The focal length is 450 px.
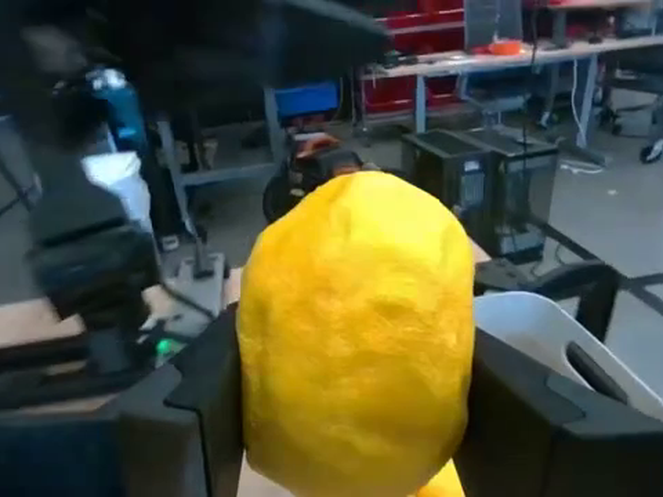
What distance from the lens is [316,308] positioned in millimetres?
73

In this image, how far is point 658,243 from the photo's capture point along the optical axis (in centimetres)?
213.4

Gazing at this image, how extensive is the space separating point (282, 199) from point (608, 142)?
275.4 centimetres

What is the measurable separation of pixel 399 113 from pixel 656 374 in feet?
8.850

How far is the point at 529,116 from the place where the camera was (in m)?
3.555

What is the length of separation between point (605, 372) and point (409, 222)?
0.812 feet

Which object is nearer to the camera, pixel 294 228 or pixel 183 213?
pixel 294 228

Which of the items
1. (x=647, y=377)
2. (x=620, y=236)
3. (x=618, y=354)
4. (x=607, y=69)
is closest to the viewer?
(x=647, y=377)

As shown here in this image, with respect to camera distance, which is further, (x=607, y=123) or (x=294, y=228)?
(x=607, y=123)

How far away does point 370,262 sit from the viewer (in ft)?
0.239

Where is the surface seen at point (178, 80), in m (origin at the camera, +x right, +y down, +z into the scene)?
(-0.052, -0.058, 0.151)

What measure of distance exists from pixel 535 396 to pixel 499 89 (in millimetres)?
3644

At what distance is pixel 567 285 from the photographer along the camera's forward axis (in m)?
0.410

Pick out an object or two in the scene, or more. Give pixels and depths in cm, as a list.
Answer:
- grey basket (583,362): 28.3 cm
- yellow lemon (355,325): 7.2 cm

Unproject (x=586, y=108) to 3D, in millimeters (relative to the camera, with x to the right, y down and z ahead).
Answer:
(1794, -991, 3241)

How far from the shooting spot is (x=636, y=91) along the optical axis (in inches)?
137.06

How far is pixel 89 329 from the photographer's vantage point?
14.07 inches

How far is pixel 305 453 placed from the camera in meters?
0.075
